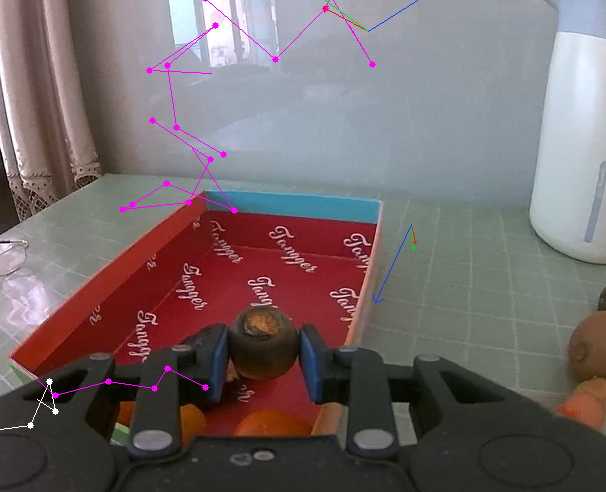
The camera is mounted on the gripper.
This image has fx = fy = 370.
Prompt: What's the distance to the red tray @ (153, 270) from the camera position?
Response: The red tray @ (153, 270) lies at roughly 11 inches from the camera.

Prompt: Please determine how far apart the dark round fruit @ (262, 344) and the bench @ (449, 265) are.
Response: A string stretched from the dark round fruit @ (262, 344) to the bench @ (449, 265) would measure 9 inches.

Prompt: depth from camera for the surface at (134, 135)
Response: The surface at (134, 135) sits 24 inches from the camera.

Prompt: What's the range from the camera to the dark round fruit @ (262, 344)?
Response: The distance from the camera to the dark round fruit @ (262, 344) is 5 inches.

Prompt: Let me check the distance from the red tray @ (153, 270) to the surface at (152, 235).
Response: A straight line from the red tray @ (153, 270) to the surface at (152, 235) would be 1 inch long.

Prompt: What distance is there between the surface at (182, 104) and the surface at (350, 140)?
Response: The Euclidean distance from the surface at (182, 104) to the surface at (350, 140) measures 11 inches.

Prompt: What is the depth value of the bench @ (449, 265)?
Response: Relative to the camera, the bench @ (449, 265) sits at a depth of 12 inches.

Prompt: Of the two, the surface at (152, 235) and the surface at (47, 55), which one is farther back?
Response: Out of the surface at (152, 235) and the surface at (47, 55), the one further from the camera is the surface at (47, 55).

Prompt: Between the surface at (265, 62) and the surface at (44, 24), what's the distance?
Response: The Euclidean distance from the surface at (265, 62) to the surface at (44, 24) measures 18 inches.

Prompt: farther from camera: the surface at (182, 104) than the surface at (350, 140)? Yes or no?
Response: yes

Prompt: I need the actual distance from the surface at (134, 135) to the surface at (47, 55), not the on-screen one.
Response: The straight-line distance between the surface at (134, 135) and the surface at (47, 55) is 10 inches.

